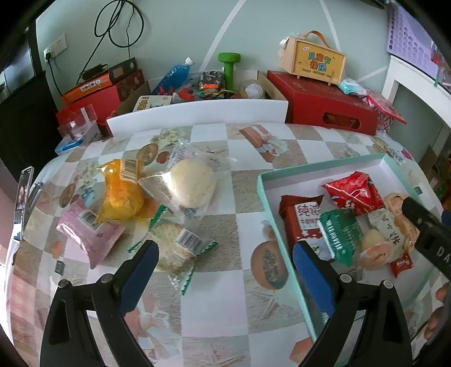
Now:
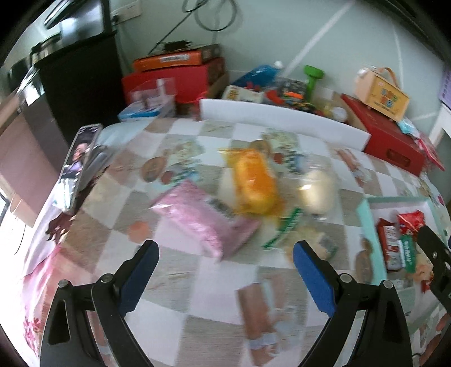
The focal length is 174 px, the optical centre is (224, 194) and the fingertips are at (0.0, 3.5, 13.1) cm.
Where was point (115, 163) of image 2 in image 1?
[42, 197]
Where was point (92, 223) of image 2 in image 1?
[30, 248]
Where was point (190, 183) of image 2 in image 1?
[76, 203]
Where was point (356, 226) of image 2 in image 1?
[257, 211]
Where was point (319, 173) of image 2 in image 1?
[181, 162]
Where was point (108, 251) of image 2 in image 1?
[42, 268]
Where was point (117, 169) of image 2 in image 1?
[44, 201]
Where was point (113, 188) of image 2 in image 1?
[42, 218]
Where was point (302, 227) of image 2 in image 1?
[160, 226]
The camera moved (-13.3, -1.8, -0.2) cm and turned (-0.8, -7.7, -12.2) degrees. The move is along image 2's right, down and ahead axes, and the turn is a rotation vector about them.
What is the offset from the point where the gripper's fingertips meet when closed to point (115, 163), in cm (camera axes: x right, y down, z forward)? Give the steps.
Match in image 1: (42, 197)
Lens distortion: too large to triangulate
Estimated depth: about 22.9 cm
Right of the camera: about -16.9 cm
Down from the camera: about -4.8 cm
From the fingertips = (right, down, depth) - fingertips = (-16.9, -4.8, 22.9) - (0.0, 3.5, 13.1) = (-16.9, -8.3, 9.8) cm
Is that point where the fingertips would close? no
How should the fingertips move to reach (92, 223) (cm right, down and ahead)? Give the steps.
Match in image 1: (30, 248)
Lens distortion: too large to triangulate
Estimated depth: about 17.4 cm
Right of the camera: about -17.1 cm
Down from the camera: about 3.8 cm
From the fingertips = (right, down, depth) - fingertips = (-17.1, 3.8, 17.4) - (0.0, 3.5, 13.1) = (-17.1, 0.3, 4.3) cm
Is that point where the fingertips would close? no
